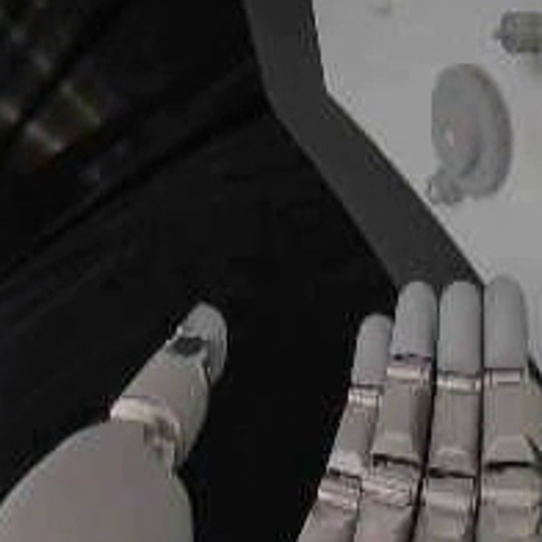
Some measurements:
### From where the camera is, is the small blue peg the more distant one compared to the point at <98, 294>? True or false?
No small blue peg in this image.

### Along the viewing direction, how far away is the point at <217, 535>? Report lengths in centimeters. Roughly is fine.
63

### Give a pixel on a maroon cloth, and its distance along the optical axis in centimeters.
Maroon cloth not visible.

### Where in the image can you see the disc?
<471, 131>

